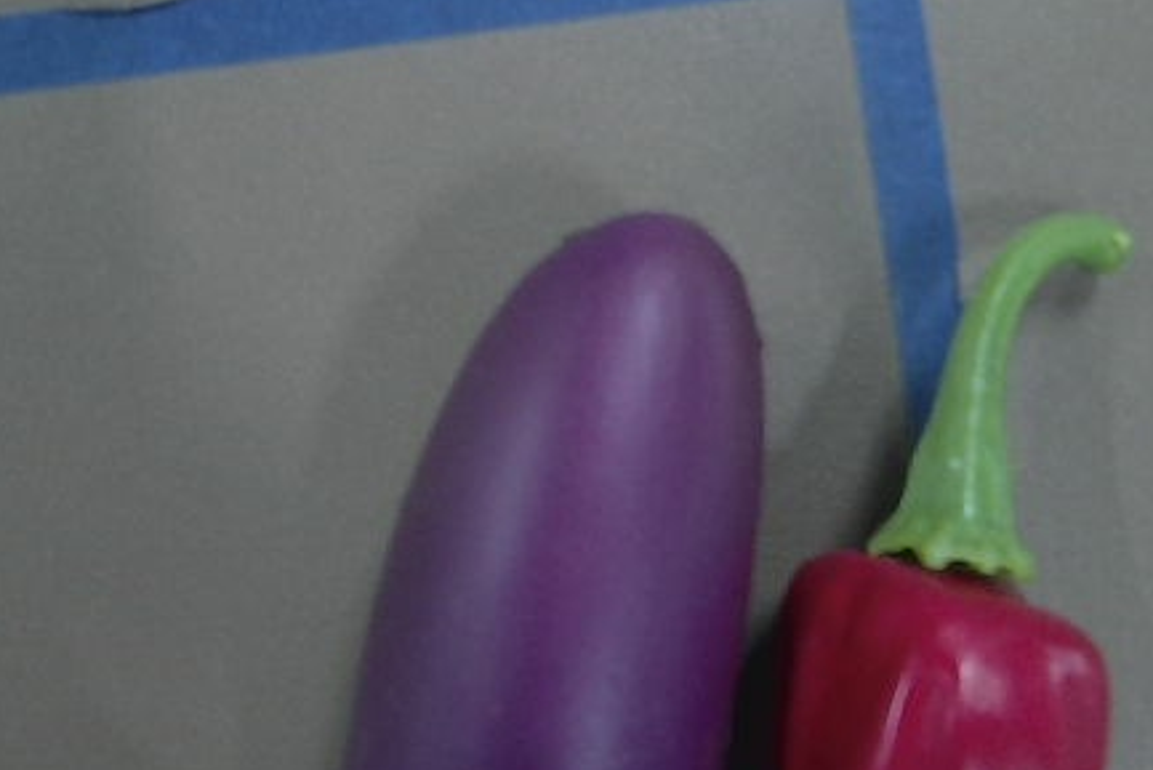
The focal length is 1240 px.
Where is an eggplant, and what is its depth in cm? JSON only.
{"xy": [560, 614], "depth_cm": 12.0}
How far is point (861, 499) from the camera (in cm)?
15.7
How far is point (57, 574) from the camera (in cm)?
15.4
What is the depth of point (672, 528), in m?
0.12
